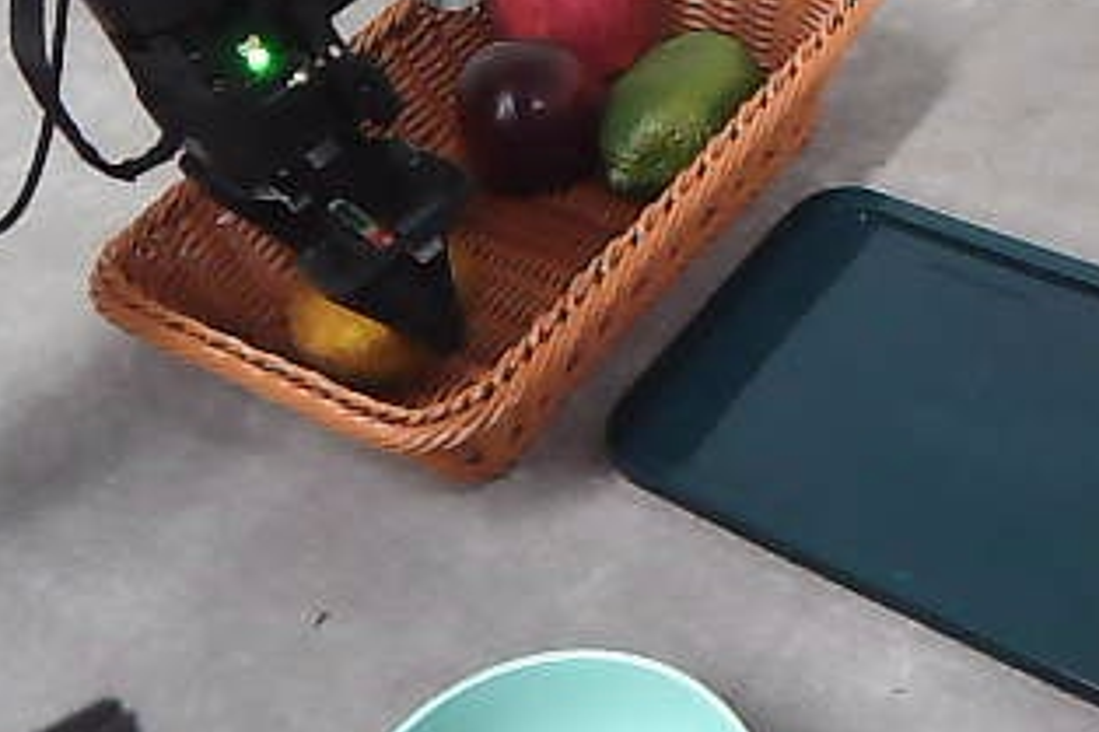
If this picture were projected onto a translucent screen, which side would the wicker basket @ x=180, y=302 be on for someone watching from behind it: left or right?
Answer: right
Which edge of the photo, left or right, is the wicker basket @ x=180, y=302 nearer to?
Answer: left
